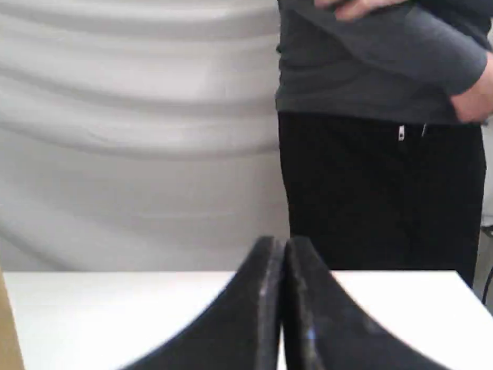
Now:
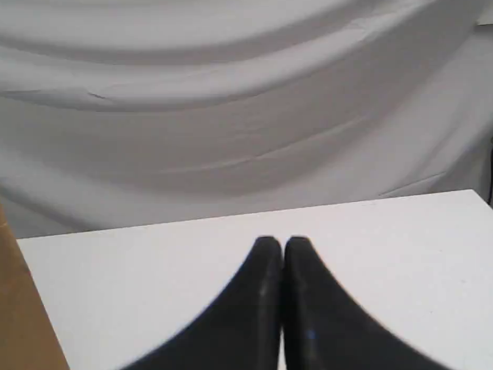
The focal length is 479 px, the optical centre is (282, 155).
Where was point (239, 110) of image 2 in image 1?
[233, 166]
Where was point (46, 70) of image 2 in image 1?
[49, 107]
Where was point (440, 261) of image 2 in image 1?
[417, 343]
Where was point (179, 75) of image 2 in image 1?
[179, 126]
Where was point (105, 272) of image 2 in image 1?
[79, 319]
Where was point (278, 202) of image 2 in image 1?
hidden
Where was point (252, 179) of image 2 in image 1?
[237, 236]
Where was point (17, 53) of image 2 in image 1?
[24, 87]
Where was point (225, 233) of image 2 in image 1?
[206, 290]
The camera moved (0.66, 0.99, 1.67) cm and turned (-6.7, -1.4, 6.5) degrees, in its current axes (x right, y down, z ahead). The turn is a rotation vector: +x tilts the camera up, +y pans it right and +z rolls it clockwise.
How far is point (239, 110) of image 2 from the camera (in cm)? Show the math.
Match in image 1: (233, 166)
Lens distortion: small
With the camera's turn undone = (233, 166) rotated by (6.7, 1.4, -6.5) degrees = (243, 115)
Parallax in y = 115 - 110 = 5 px, too small to triangulate
Depth by eye ≈ 104.8 cm
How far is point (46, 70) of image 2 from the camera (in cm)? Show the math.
Match in image 1: (49, 107)
Lens distortion: small
With the camera's turn undone = (49, 107) rotated by (6.7, 1.4, -6.5) degrees = (53, 77)
Parallax in x = 53 - 46 = 7 px, too small to triangulate
Depth by eye ≈ 99.4 cm
